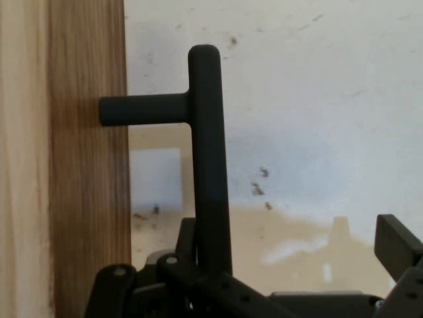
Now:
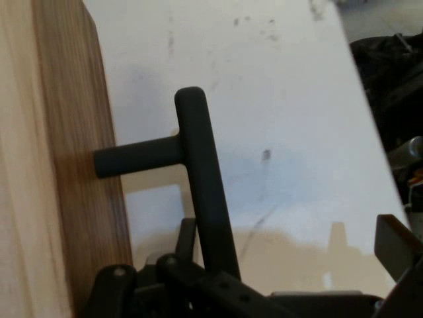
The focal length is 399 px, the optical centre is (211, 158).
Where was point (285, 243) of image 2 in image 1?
out of view
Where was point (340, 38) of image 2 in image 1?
out of view
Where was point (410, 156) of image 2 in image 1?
out of view
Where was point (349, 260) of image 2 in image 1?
out of view
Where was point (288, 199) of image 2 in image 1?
out of view
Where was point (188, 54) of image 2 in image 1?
out of view
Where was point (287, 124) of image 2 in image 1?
out of view
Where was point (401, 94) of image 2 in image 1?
out of view
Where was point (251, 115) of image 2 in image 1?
out of view
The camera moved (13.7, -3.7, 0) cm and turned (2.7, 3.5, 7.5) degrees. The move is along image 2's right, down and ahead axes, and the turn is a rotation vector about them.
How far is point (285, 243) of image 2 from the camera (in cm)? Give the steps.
In image 1: out of view, so can't triangulate
Depth ≈ 24.4 cm
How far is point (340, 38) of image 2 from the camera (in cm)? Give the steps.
In image 1: out of view, so can't triangulate
Depth ≈ 26.3 cm
